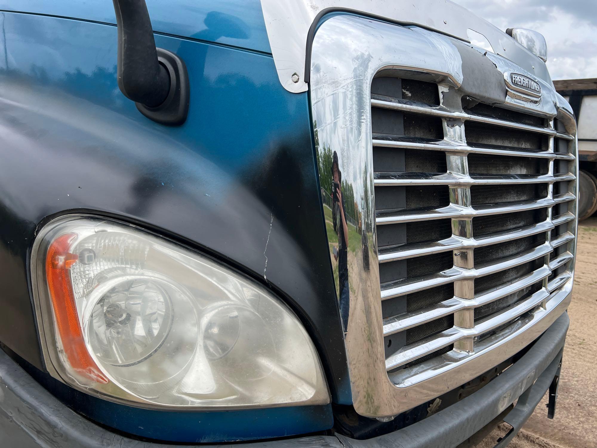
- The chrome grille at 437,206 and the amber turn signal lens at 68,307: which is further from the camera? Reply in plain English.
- The chrome grille is further away.
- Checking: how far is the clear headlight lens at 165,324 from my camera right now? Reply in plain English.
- 4.4 feet, roughly.
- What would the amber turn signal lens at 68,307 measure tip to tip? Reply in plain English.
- Approximately 0.9 feet.
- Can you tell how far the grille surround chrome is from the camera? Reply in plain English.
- Close to 4.5 feet.
